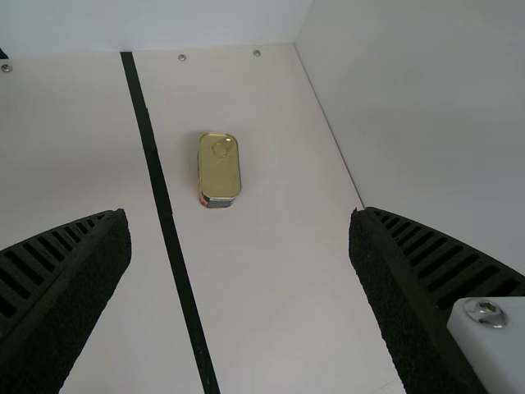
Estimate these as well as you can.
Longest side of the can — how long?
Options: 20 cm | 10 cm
10 cm
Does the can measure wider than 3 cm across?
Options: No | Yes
Yes
